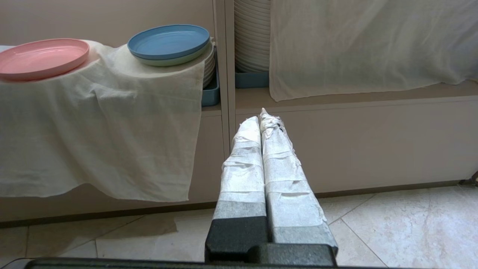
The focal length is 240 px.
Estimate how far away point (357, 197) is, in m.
0.82
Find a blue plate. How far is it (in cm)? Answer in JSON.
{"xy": [166, 42], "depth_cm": 60.2}
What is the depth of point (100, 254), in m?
0.70
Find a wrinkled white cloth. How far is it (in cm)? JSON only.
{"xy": [100, 122], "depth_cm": 51.5}
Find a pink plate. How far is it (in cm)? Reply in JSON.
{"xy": [39, 60], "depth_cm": 55.0}
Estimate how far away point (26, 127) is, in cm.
48.7
